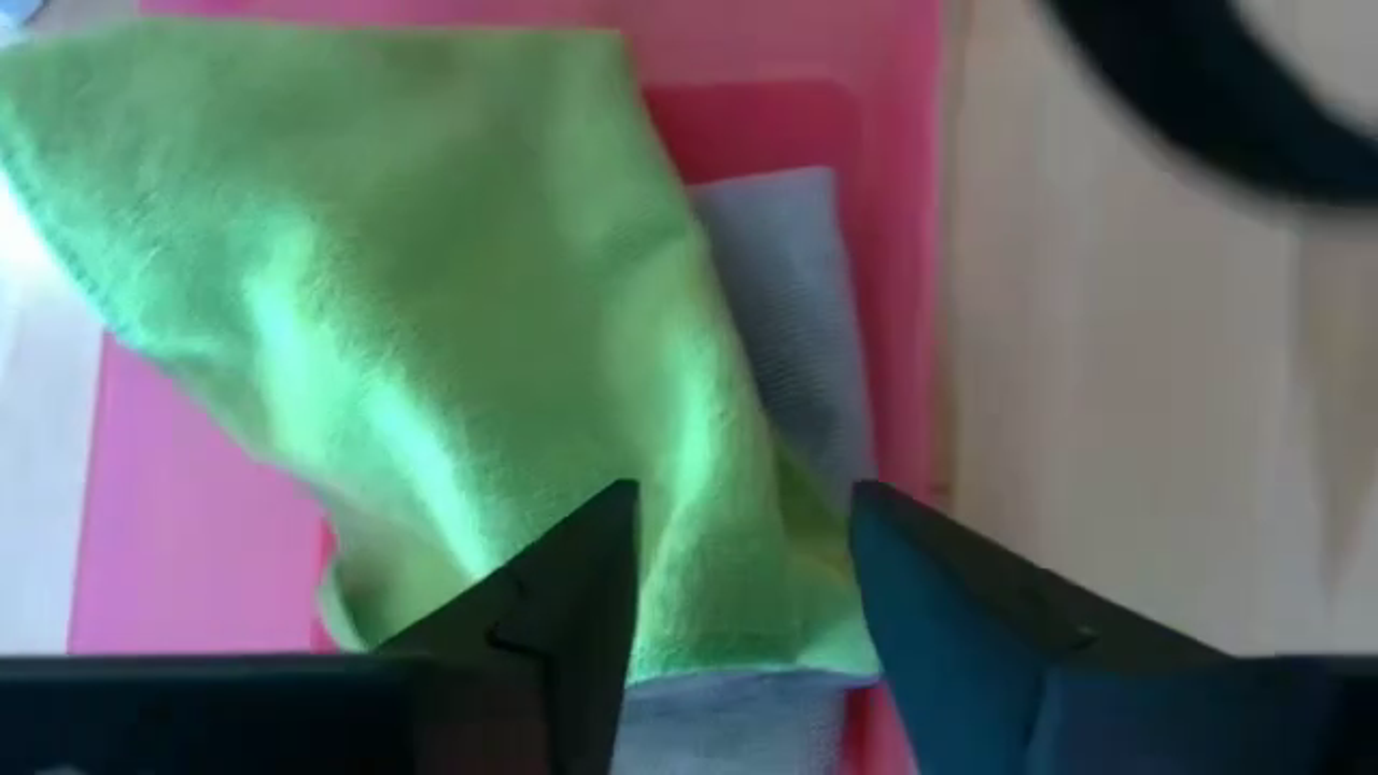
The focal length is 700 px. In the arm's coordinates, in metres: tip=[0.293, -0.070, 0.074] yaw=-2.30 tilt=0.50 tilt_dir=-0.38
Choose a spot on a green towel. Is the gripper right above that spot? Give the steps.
Green towel: pixel (360, 214)
Where the gripper would land: (769, 509)
Gap right in the picture ≈ -0.086 m
Gap up in the picture ≈ 0.062 m
Picture right, in the arm's axes = (cos(yaw), sin(yaw)) = (cos(-2.30), sin(-2.30)) = (-0.666, -0.746)
Picture up, in the arm's axes = (-sin(yaw), cos(yaw)) = (0.746, -0.666)
Move = gap right · picture right + gap up · picture up = -0.086 · (-0.666, -0.746) + 0.062 · (0.746, -0.666) = (0.104, 0.023) m
Goal = tip + move = (0.293, -0.070) + (0.104, 0.023) = (0.397, -0.047) m
Distance to move = √(0.104² + 0.023²) = 0.107 m
Lined up (within 0.02 m)? 0.107 ≥ 0.02, so no
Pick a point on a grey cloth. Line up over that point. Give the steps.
Grey cloth: pixel (720, 722)
Where the gripper would land: (769, 509)
Gap right in the picture ≈ -0.016 m
Gap up in the picture ≈ -0.054 m
Picture right, in the arm's axes = (cos(yaw), sin(yaw)) = (cos(-2.30), sin(-2.30)) = (-0.666, -0.746)
Picture up, in the arm's axes = (-sin(yaw), cos(yaw)) = (0.746, -0.666)
Move = gap right · picture right + gap up · picture up = -0.016 · (-0.666, -0.746) + (-0.054) · (0.746, -0.666) = (-0.030, 0.048) m
Goal = tip + move = (0.293, -0.070) + (-0.030, 0.048) = (0.263, -0.022) m
Distance to move = √((-0.030)² + 0.048²) = 0.057 m
Already lined up (within 0.02 m)? 0.057 ≥ 0.02, so no
